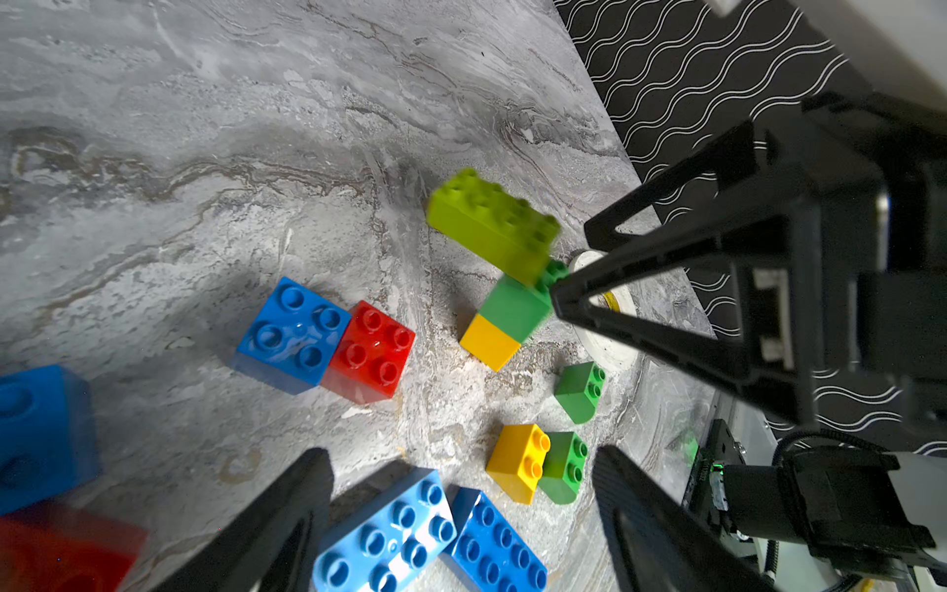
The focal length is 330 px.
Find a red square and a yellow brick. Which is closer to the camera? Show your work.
Red square: pixel (366, 366), depth ≈ 14.5 cm
Yellow brick: pixel (514, 467), depth ≈ 19.4 cm
Comparison: 14.5 < 19.4
Answer: red square
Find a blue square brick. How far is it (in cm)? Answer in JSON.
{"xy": [294, 336], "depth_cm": 13.0}
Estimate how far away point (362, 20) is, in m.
0.270
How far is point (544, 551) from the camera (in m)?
0.218
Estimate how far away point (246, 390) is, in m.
0.147
